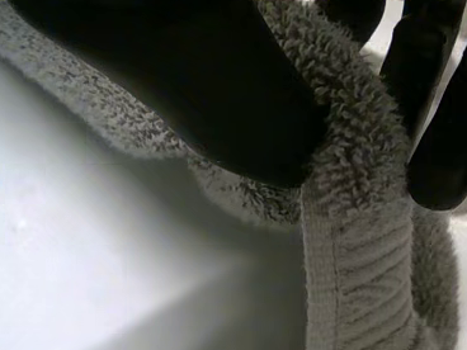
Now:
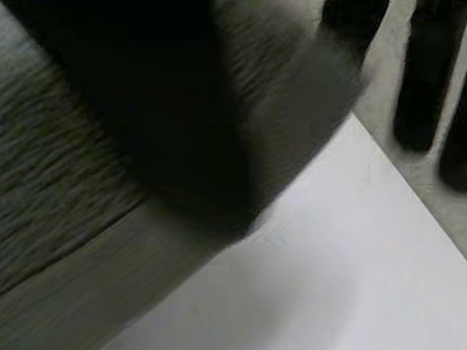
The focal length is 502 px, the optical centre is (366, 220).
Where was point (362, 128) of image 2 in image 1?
out of view
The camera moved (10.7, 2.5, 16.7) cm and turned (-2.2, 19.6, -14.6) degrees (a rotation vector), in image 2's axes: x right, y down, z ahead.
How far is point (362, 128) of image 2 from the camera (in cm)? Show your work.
In image 1: out of view, so can't triangulate
Depth by eye ~ 52.7 cm
